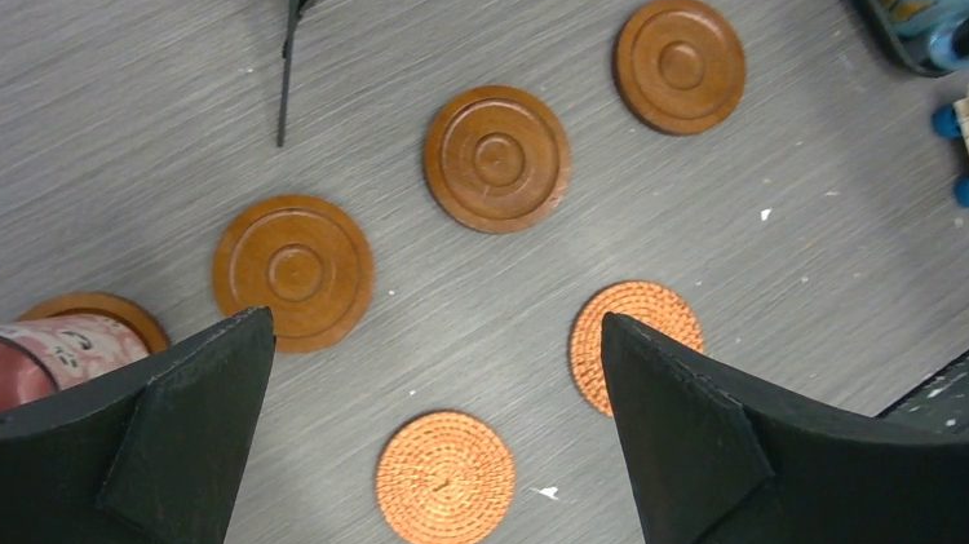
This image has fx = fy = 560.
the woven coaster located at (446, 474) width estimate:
9.6 cm
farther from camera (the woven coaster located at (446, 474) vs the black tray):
The black tray
